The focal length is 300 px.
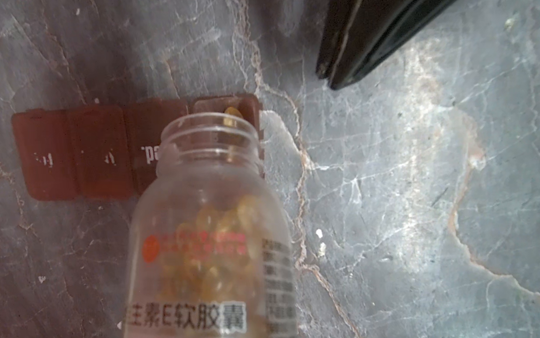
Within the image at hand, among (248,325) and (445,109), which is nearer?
(248,325)

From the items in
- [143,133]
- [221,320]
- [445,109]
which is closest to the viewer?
[221,320]

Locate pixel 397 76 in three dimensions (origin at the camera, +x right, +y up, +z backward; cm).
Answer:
(4.9, 3.4, -13.7)

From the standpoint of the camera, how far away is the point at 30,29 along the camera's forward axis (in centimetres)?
13.0

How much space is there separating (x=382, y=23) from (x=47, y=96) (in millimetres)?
151

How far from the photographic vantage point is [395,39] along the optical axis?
0.319ft

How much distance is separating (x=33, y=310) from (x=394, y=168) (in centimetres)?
22.6

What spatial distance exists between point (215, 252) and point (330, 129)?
0.089m

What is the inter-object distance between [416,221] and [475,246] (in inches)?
1.03

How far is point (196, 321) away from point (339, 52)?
77mm

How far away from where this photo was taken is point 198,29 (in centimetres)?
13.2

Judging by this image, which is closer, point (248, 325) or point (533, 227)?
point (248, 325)

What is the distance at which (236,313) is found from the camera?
0.211ft

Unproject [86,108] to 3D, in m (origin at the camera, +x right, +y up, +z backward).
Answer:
(-0.080, 0.025, -0.117)

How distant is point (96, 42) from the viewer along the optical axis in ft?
0.434

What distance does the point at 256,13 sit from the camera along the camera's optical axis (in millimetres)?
132

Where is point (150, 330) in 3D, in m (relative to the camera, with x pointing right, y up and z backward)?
(-0.027, -0.034, -0.062)

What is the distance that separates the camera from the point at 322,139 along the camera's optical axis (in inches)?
5.61

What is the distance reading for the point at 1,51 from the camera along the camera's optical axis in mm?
132

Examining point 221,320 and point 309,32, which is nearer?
point 221,320

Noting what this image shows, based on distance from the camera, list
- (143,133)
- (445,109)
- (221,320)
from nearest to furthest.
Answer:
(221,320) < (143,133) < (445,109)

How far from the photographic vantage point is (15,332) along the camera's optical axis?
0.548 ft
